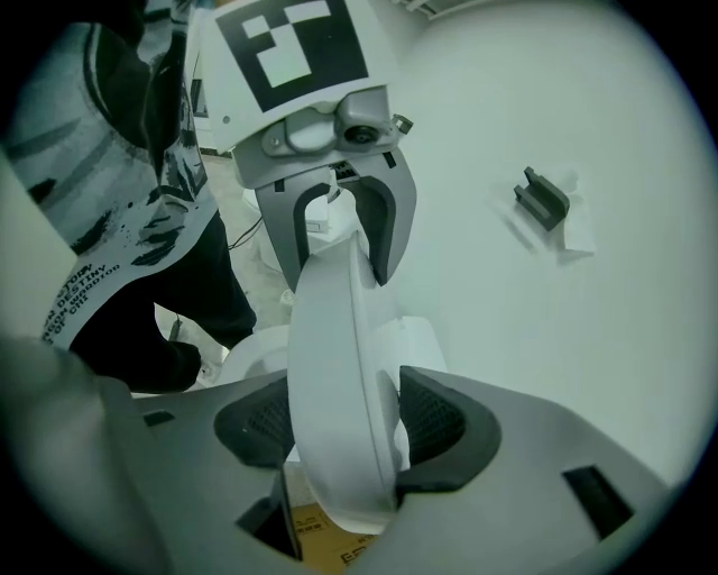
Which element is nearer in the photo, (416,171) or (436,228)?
(436,228)

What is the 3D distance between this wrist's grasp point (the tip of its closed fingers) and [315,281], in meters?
0.059

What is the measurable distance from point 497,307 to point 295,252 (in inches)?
25.69

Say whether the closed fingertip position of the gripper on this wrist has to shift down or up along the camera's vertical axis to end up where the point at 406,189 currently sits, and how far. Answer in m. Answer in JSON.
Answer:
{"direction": "up", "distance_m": 0.124}

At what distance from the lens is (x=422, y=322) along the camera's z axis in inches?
24.75

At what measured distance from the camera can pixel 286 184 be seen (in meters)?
0.093

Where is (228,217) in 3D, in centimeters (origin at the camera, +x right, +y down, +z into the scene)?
(-101.7, -52.8, 109.4)

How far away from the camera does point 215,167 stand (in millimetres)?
1354

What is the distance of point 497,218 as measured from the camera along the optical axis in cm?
50.5

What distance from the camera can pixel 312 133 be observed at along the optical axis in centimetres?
7.8

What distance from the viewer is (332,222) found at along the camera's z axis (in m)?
0.854

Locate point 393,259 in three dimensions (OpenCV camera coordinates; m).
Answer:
(0.030, -0.021, 0.141)

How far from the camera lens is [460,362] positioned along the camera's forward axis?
22.49 inches

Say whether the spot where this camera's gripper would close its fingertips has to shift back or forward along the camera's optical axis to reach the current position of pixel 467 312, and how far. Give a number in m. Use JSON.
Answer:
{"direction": "forward", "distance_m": 0.477}

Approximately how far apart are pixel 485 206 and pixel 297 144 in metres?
0.751

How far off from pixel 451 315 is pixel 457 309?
3.4 centimetres

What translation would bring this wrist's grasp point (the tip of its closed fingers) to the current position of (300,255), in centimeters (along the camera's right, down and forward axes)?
(-3.4, -7.4, 1.1)

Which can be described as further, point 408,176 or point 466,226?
point 466,226

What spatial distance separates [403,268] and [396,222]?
0.828 meters

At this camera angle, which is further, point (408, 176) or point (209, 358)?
point (209, 358)

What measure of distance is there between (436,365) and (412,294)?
387 mm

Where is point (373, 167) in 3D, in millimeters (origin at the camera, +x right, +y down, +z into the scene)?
(10, -80, 103)

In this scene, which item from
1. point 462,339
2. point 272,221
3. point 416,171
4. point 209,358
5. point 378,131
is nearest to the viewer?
point 378,131

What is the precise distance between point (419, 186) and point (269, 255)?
38.69 inches

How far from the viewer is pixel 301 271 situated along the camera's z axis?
0.122 meters

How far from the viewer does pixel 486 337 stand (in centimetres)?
50.4

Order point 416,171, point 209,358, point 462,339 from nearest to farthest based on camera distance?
point 462,339, point 209,358, point 416,171
